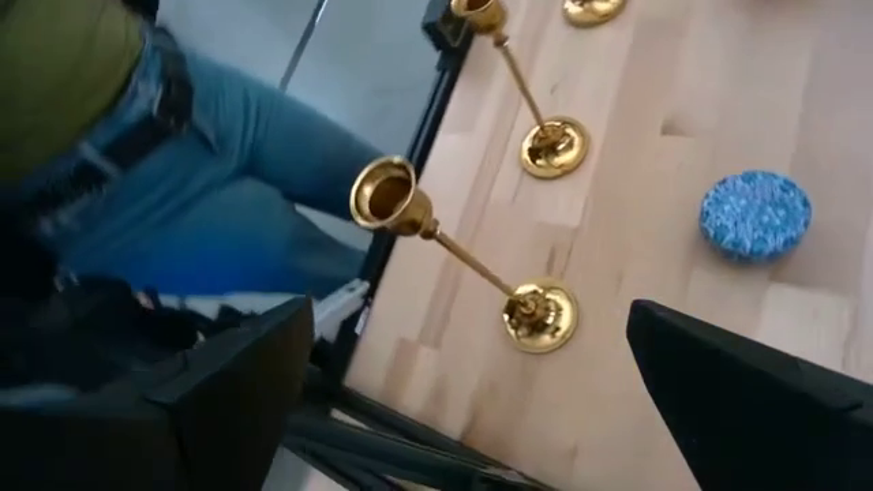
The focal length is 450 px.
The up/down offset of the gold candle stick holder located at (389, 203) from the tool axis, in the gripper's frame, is 0.4 cm up.
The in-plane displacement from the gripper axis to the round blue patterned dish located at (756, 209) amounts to 20.1 cm right and 2.4 cm down.
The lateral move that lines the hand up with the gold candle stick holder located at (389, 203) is 3.1 cm left.
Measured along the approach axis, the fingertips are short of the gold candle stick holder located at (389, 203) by 9.5 cm.
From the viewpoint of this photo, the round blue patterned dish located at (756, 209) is 29.0 cm away.
